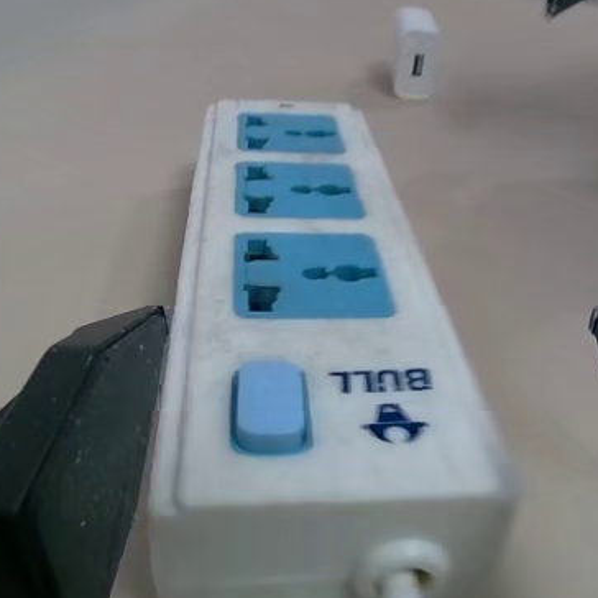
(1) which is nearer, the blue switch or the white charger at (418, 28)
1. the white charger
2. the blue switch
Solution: 2
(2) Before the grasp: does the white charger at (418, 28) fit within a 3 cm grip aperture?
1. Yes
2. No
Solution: 1
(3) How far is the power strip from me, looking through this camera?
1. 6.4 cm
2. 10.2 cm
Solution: 2
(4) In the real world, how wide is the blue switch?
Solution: 1.2 cm
